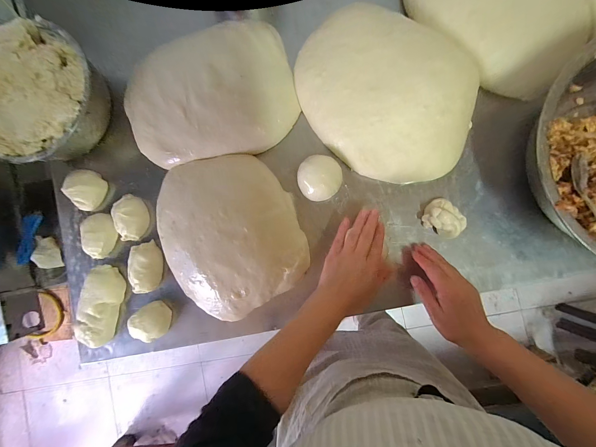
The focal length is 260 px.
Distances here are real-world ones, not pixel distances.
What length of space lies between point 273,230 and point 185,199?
0.161 meters

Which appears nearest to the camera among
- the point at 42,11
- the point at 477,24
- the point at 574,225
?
the point at 574,225

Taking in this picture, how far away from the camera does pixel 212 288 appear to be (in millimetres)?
441

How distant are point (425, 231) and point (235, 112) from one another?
38.9 cm

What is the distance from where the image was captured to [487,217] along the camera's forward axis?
0.453 metres

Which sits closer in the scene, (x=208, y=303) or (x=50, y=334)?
(x=208, y=303)

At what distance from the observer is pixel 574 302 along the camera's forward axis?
1.176 metres

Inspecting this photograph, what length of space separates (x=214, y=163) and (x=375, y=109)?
28.5cm

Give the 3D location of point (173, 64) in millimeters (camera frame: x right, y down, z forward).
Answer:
(-223, -284, 466)

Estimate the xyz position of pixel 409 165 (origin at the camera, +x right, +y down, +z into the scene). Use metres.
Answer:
(0.185, -0.096, 0.432)

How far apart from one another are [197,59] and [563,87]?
557 mm

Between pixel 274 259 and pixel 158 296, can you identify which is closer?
pixel 274 259

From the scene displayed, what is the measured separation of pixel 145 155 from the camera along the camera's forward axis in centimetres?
50.4

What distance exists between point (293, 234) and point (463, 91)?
35.9 cm

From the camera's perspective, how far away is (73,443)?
156.7 centimetres

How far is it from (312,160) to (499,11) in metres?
0.374

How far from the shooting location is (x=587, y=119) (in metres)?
0.435

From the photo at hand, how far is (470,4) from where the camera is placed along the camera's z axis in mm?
416

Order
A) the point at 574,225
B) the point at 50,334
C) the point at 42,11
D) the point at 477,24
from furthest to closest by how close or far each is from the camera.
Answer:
the point at 50,334
the point at 42,11
the point at 477,24
the point at 574,225

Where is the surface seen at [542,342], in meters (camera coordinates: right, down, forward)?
(1.121, 0.546, 1.192)

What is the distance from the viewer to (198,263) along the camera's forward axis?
1.417ft

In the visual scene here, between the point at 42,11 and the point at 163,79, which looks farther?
the point at 42,11

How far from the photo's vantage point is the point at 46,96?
1.400ft
